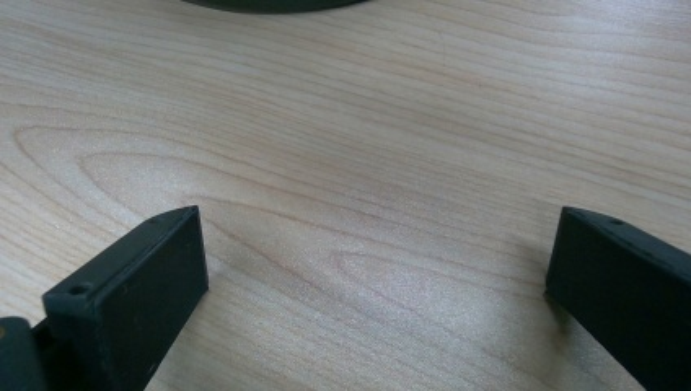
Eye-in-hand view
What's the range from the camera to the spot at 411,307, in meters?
Roughly 0.096 m from the viewpoint.

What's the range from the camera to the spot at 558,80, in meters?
Roughly 0.133 m from the viewpoint.

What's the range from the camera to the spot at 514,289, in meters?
Roughly 0.098 m from the viewpoint.

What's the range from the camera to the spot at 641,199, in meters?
Roughly 0.110 m from the viewpoint.

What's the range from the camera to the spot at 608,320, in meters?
Roughly 0.068 m from the viewpoint.

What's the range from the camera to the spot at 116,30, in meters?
Roughly 0.146 m from the viewpoint.

